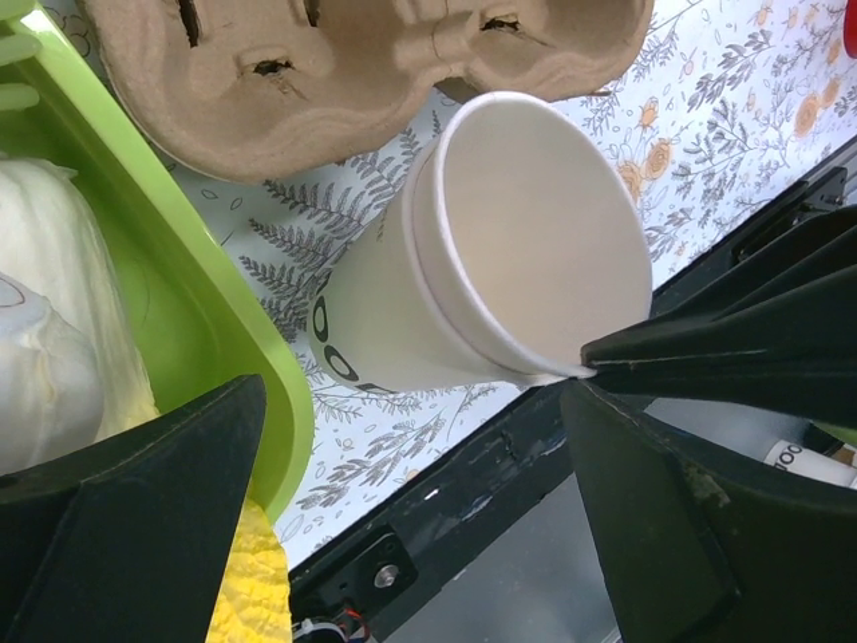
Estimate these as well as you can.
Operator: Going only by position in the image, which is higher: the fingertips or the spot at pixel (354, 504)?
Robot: the fingertips
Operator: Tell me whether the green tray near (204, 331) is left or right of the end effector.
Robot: left
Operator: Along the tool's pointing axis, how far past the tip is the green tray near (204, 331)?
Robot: approx. 2.6 inches
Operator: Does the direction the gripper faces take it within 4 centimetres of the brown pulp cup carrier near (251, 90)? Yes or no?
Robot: no
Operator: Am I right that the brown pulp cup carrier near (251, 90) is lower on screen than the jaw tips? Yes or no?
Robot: no
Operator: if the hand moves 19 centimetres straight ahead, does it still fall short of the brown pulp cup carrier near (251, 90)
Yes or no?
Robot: no
